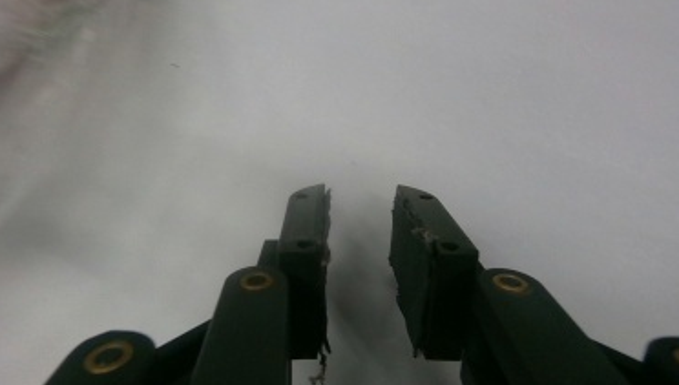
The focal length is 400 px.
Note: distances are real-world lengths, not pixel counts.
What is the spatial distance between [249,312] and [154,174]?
10.0 cm

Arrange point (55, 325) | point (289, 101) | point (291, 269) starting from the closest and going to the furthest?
1. point (291, 269)
2. point (55, 325)
3. point (289, 101)

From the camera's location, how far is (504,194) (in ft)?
0.45

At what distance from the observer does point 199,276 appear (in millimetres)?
122

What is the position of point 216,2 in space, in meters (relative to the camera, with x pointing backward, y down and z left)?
(-0.189, -0.091, 0.059)

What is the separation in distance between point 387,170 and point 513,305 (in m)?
0.08

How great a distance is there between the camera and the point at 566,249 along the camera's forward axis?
0.13 m

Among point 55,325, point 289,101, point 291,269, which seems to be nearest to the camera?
point 291,269

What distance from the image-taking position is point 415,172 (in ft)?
0.48

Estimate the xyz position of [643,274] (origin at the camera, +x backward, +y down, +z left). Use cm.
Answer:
(-12.8, 2.6, -9.5)

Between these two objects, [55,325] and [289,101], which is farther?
[289,101]

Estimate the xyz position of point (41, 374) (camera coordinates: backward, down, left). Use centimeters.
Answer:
(-11.0, 5.4, 8.8)

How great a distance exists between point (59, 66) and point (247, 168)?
0.10 m

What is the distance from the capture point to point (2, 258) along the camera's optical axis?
127 millimetres

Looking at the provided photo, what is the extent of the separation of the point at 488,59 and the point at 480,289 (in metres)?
0.13

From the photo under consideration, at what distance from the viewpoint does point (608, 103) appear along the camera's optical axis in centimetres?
16.5

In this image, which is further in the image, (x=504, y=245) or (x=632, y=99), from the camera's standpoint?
(x=632, y=99)

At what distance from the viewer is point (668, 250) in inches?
5.20

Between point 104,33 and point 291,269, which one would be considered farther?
point 104,33

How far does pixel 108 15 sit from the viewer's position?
18.7 centimetres

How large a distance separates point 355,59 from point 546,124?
3.15 inches

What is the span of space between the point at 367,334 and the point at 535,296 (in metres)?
0.06

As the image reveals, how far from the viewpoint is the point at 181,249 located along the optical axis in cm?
12.9
